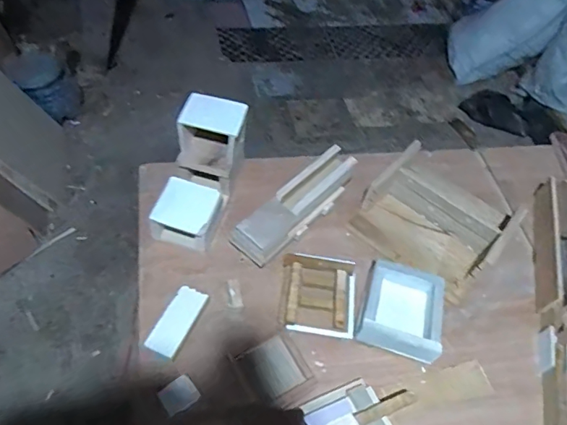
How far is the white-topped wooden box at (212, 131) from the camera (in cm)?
91.5
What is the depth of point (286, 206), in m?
0.888
